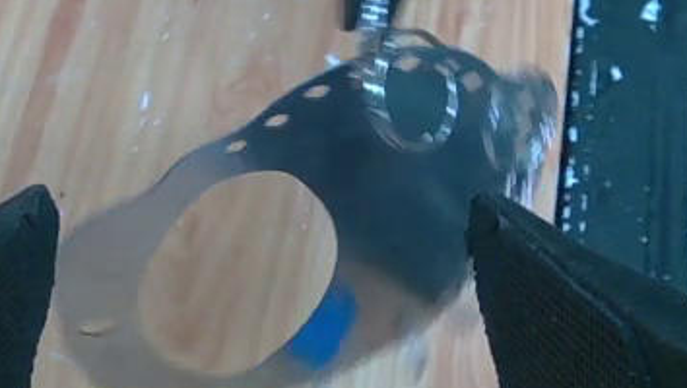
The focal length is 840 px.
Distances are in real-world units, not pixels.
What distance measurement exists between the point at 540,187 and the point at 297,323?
0.14 meters

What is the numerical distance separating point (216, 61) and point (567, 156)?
0.18 m

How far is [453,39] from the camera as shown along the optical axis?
44.5cm

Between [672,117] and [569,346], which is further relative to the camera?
[672,117]

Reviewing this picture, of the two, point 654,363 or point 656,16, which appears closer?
point 654,363

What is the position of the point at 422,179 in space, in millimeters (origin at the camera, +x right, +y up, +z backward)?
(14, 3, -157)

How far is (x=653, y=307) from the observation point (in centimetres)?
9.9

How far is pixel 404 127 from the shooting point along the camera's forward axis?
5.95 inches

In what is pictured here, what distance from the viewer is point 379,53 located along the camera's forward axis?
0.14 metres

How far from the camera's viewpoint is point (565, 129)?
0.44 meters

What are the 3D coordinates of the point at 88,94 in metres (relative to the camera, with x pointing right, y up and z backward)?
(-0.133, 0.052, -0.422)

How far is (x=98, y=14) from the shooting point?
43.5 cm

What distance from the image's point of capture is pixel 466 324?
15.97 inches

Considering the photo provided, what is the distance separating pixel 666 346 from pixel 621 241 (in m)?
0.35

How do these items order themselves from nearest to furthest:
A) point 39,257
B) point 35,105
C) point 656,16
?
point 39,257 → point 35,105 → point 656,16

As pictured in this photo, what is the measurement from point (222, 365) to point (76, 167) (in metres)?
0.12

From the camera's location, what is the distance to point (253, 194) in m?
0.41

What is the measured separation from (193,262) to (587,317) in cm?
31.9

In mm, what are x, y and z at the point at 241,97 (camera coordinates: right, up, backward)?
(-53, 50, -428)

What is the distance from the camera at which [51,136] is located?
41.4 cm

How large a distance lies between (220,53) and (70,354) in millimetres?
167

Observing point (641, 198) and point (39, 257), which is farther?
point (641, 198)

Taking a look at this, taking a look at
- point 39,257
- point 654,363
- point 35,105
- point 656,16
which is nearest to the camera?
point 654,363
